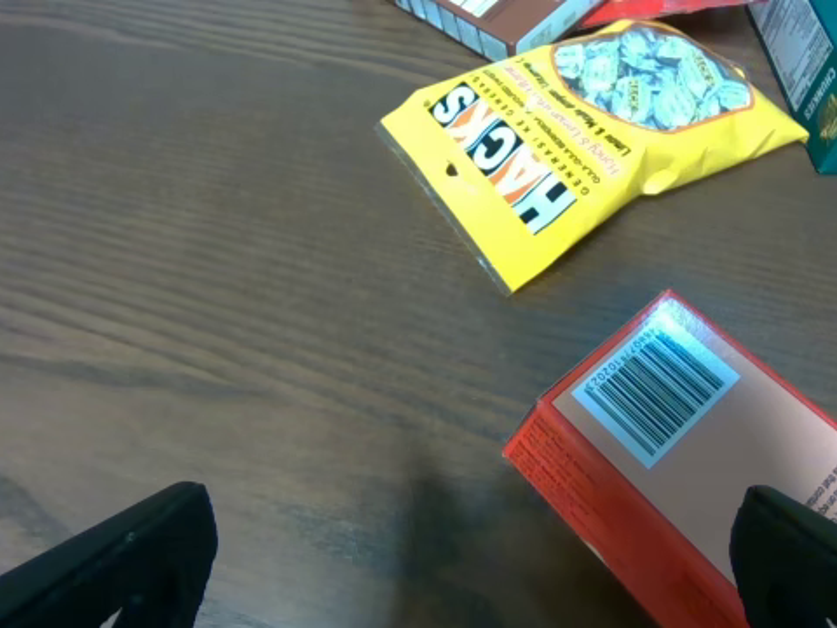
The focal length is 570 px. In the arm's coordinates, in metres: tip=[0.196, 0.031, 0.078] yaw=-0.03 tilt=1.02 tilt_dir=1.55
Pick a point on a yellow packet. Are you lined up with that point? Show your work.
Yellow packet: at (609, 116)
Where the gripper would land, going straight down: (468, 584)
Error right in the picture ~ 0.060 m
Error up in the picture ~ 0.179 m
Picture right, in the arm's axes = (cos(yaw), sin(yaw)) = (cos(-0.03), sin(-0.03)) = (1.000, -0.030)
Picture up, in the arm's axes = (-sin(yaw), cos(yaw)) = (0.030, 1.000)
Move = error right * picture right + error up * picture up = 0.060 * (1.000, -0.030) + 0.179 * (0.030, 1.000) = (0.065, 0.177) m
New position = tip + move = (0.196, 0.031) + (0.065, 0.177) = (0.261, 0.208) m
Length of the move = sqrt(0.065**2 + 0.177**2) = 0.189 m
Lined up (within 0.02 m)? 0.189 >= 0.02, so no
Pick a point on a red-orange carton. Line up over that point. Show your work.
Red-orange carton: at (670, 426)
Where the gripper would land, going straight down: (468, 584)
Error right in the picture ~ 0.055 m
Error up in the picture ~ 0.034 m
Picture right, in the arm's axes = (cos(yaw), sin(yaw)) = (cos(-0.03), sin(-0.03)) = (1.000, -0.030)
Picture up, in the arm's axes = (-sin(yaw), cos(yaw)) = (0.030, 1.000)
Move = error right * picture right + error up * picture up = 0.055 * (1.000, -0.030) + 0.034 * (0.030, 1.000) = (0.056, 0.032) m
New position = tip + move = (0.196, 0.031) + (0.056, 0.032) = (0.252, 0.063) m
Length of the move = sqrt(0.056**2 + 0.032**2) = 0.064 m
Lined up already (within 0.02 m)? 0.064 >= 0.02, so no
